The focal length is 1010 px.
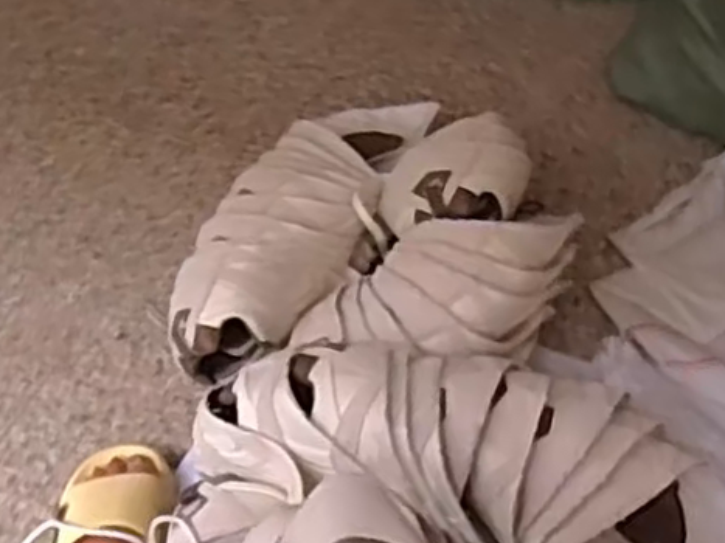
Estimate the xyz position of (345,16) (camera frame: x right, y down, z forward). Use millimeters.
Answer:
(-25, -360, 1407)

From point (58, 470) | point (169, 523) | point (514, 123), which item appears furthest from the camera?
point (514, 123)

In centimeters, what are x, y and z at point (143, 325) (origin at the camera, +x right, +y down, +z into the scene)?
(-23.4, 5.7, 106.2)

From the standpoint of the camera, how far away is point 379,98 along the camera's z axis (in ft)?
4.36

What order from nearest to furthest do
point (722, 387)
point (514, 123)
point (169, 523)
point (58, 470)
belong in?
point (169, 523) < point (58, 470) < point (722, 387) < point (514, 123)

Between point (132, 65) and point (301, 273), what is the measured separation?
0.51m

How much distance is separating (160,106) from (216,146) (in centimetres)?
11.1

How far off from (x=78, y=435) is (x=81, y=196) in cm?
32.9

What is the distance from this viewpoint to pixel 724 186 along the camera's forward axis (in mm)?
1201

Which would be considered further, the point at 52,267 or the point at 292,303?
the point at 52,267

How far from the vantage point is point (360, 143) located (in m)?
1.13

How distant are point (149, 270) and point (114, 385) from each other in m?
0.15

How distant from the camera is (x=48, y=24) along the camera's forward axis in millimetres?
1378

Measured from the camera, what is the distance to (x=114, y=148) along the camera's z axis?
122.8 cm

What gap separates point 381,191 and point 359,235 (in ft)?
0.17

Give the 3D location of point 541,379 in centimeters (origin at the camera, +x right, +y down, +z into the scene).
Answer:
(14.5, 8.8, 85.1)

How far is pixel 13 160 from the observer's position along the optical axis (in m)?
1.21

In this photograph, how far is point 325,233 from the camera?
103.5cm

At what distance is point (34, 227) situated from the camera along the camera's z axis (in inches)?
44.96

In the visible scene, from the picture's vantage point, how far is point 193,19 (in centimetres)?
140.6

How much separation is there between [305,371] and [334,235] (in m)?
0.25

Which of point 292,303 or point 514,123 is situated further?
point 514,123

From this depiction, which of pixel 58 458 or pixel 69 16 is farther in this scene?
pixel 69 16
